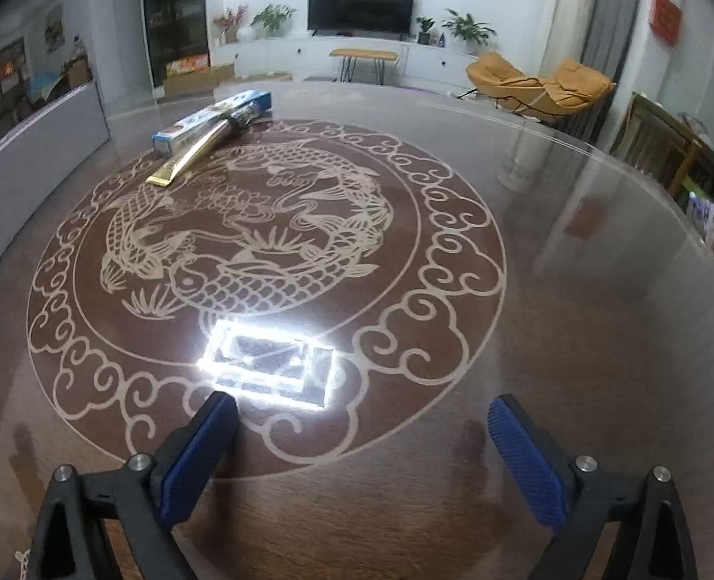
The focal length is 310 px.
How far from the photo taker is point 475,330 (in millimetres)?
139

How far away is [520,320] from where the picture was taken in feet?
0.471

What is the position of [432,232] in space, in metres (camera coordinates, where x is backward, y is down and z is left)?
(-0.181, -0.035, -0.045)

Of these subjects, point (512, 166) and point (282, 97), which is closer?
point (512, 166)

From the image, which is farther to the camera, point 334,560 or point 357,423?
point 357,423

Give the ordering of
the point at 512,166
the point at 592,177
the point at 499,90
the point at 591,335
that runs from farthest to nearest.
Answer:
the point at 499,90
the point at 592,177
the point at 512,166
the point at 591,335

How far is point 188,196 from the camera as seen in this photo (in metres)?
0.197

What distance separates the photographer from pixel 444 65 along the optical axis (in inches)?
78.51

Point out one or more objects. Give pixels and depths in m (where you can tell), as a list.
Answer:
- box (212,120): 0.248 m
- TV (360,7)
- packet (193,154): 0.227 m
- yellow chair (538,87): 1.194 m

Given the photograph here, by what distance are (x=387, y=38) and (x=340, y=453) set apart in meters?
2.953

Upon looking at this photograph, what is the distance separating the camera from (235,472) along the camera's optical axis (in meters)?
0.094

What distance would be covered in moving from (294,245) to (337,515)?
0.131 meters

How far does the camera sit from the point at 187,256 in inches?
6.25

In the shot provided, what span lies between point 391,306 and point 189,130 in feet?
0.813

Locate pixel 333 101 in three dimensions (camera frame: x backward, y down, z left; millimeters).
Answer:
(-339, -235, 29)

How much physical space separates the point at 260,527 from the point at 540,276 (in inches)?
7.43

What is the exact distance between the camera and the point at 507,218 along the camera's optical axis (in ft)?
0.649

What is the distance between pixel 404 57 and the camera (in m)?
2.016
